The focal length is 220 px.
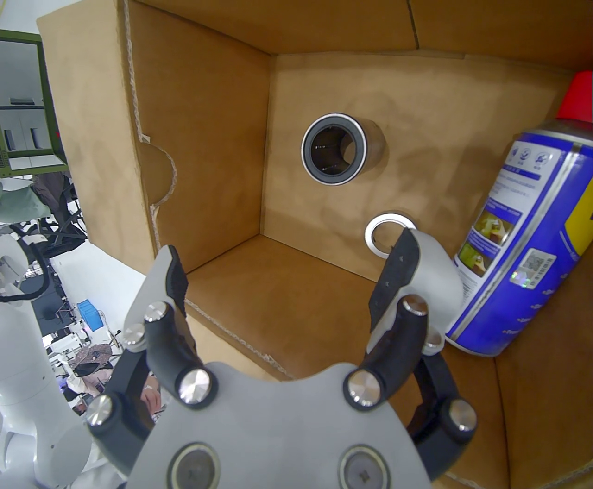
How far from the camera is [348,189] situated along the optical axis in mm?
236

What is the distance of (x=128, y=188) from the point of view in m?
0.183

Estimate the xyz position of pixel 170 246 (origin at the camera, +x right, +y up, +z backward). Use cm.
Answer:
(-5.8, -0.5, -11.3)

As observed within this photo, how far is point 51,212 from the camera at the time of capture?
1969 millimetres

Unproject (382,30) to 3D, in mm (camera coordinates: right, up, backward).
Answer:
(67, 139, -137)

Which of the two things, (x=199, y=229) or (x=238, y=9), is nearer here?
(x=238, y=9)

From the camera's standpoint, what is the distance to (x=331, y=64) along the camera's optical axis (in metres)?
0.200

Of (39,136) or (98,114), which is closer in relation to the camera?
(98,114)

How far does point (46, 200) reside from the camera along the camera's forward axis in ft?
6.259

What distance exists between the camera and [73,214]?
6.841 feet

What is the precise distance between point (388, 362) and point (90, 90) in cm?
24.5

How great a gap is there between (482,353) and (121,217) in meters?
0.324

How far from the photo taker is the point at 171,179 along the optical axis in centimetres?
19.2

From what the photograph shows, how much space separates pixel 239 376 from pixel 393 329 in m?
0.049

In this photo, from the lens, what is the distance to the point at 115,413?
0.195 feet

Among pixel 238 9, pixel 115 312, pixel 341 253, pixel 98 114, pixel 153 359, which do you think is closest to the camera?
pixel 153 359

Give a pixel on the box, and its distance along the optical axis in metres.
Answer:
(208, 139), 0.205 metres

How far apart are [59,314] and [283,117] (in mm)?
5923
